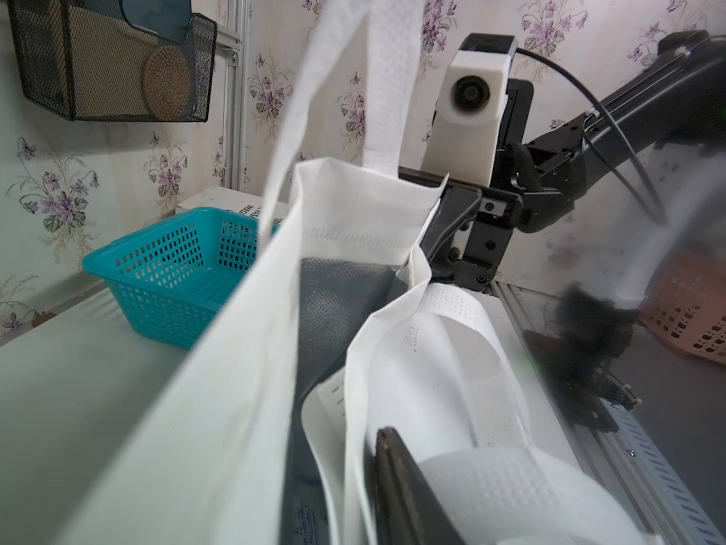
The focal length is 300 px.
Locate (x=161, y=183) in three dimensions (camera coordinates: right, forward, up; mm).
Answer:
(-412, 584, 170)

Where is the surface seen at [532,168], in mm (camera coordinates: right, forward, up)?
(148, 285, 86)

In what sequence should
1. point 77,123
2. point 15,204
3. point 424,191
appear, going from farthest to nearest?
point 77,123
point 15,204
point 424,191

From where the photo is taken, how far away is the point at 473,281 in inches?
9.41

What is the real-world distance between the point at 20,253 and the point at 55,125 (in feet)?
0.550

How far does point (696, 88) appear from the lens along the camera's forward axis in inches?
12.14

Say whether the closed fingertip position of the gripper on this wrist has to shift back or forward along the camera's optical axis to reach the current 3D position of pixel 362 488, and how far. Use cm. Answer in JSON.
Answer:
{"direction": "back", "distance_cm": 2.2}

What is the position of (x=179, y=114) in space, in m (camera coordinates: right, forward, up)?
(-0.302, 0.473, 0.243)

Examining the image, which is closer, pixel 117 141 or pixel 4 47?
pixel 4 47

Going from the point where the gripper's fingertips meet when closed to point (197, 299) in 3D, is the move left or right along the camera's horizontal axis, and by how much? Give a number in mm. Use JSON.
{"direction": "left", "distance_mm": 171}

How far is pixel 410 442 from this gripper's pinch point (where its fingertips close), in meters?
0.043

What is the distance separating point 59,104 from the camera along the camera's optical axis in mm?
303

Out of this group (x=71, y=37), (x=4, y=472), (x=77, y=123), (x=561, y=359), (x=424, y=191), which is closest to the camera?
(x=424, y=191)

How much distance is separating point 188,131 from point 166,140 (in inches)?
2.62

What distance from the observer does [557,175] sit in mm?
298

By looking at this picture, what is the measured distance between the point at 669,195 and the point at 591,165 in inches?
6.70

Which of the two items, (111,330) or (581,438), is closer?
(111,330)

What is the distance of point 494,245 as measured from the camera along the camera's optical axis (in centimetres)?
23.7

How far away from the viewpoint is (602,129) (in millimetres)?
306

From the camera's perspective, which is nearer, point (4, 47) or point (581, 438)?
point (4, 47)

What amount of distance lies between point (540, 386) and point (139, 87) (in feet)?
2.382

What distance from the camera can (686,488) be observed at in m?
0.423

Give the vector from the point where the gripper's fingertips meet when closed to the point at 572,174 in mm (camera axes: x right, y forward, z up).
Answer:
(201, 205, 134)

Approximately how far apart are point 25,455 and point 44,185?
1.060 ft

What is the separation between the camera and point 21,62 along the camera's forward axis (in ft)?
0.961

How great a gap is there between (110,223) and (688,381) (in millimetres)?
1094

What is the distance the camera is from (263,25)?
2.242 feet
